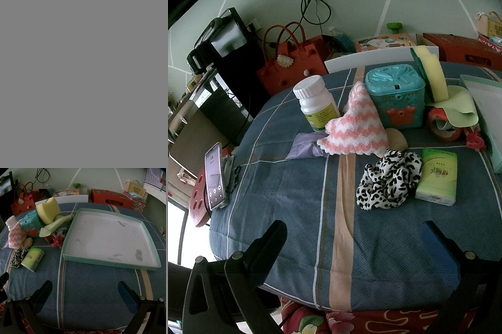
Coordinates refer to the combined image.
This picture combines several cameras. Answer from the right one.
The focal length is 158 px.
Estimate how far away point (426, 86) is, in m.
0.20
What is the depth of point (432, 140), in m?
0.23
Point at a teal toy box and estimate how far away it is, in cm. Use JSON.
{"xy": [395, 94], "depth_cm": 19.3}
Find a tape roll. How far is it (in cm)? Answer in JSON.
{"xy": [446, 125], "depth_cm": 20.5}
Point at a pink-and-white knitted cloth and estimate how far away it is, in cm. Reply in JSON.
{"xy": [353, 125], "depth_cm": 18.9}
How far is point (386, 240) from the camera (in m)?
0.17
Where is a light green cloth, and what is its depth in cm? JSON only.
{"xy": [459, 110], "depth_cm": 17.8}
